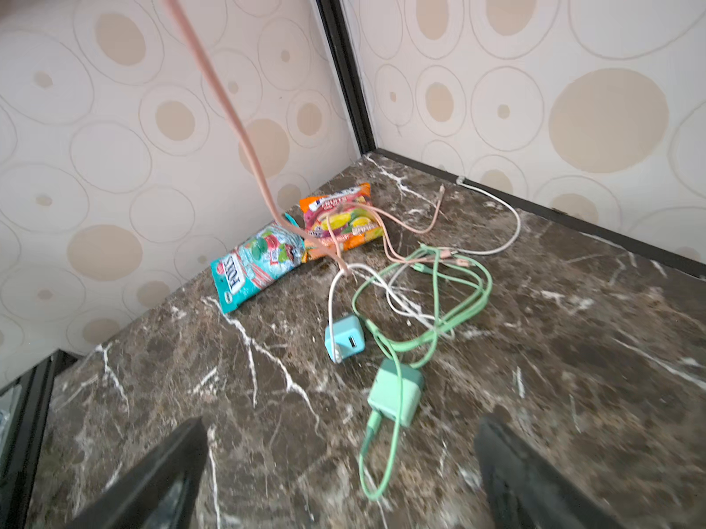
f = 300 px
How far is pixel column 564, row 496 from where the picture was taken, in centimeters? Round it. Write numbers in words.
Six centimetres

I need to know: is pixel column 495, row 225 nearer the camera than the green charger located at column 392, row 393 is? Yes or no?
No

Identify whichever of pixel column 311, row 445 and pixel column 118, row 121 lies farther from the camera.
Pixel column 118, row 121

Need depth of pixel column 455, row 187 from the camera. [centimeters] Round it. Write numbers in words.
Forty-eight centimetres

Pixel column 396, row 152 closer than the blue charger located at column 345, row 337? Yes or no?
No

Pixel column 206, row 428 — depth, in centimeters? Round it. Write numbers in words.
Thirty-four centimetres

If you stretched a string from the blue charger located at column 345, row 337 straight to the green charger located at column 392, row 393, how long would it be, in centimeters? Round it. Write numbers in words.
Eight centimetres

